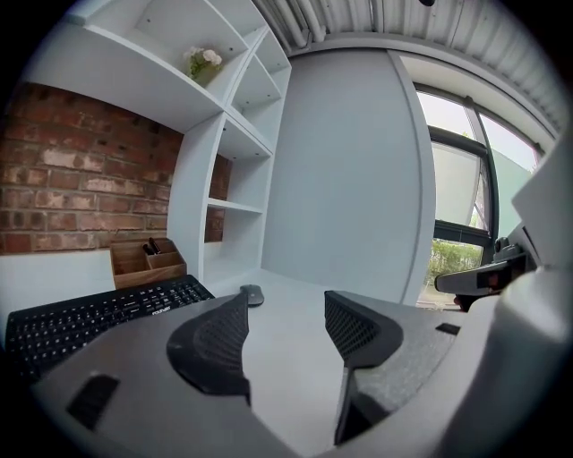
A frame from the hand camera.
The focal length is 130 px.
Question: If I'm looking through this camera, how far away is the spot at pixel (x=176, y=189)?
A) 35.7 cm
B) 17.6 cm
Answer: A) 35.7 cm

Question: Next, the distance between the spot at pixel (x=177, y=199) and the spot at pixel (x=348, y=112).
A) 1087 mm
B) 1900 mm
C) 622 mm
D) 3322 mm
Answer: A) 1087 mm

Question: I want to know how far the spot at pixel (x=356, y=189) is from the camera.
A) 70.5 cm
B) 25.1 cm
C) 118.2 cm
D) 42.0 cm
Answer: A) 70.5 cm

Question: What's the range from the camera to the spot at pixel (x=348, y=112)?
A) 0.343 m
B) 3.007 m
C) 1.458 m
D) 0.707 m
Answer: D) 0.707 m

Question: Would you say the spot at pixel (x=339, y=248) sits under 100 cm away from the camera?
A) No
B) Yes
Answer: B) Yes

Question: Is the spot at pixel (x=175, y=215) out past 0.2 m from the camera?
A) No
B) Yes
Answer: B) Yes

